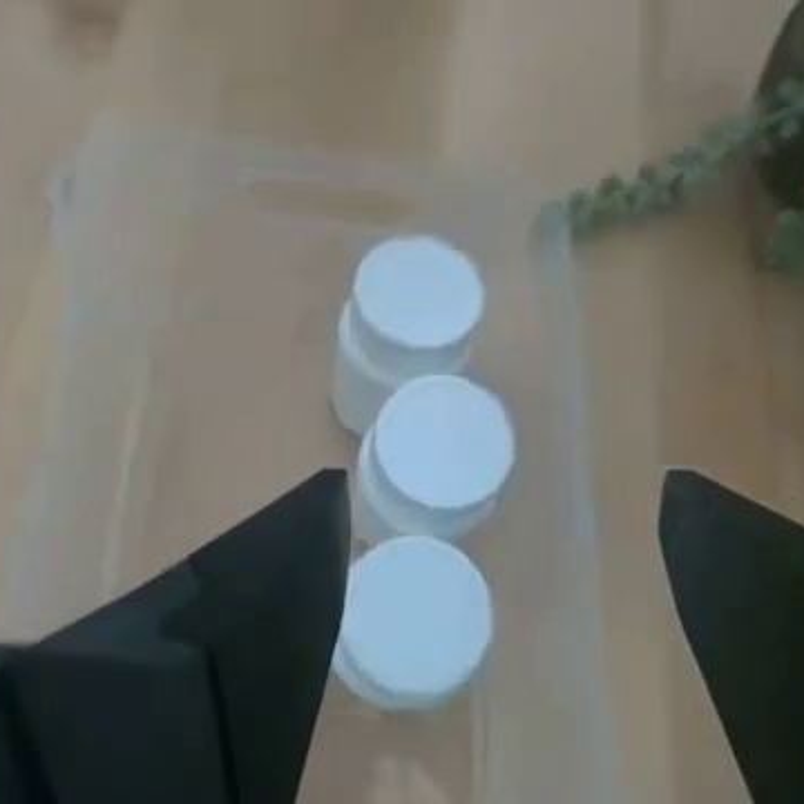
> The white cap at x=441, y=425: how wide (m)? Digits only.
0.034
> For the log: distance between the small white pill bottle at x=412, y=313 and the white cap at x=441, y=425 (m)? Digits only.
0.032
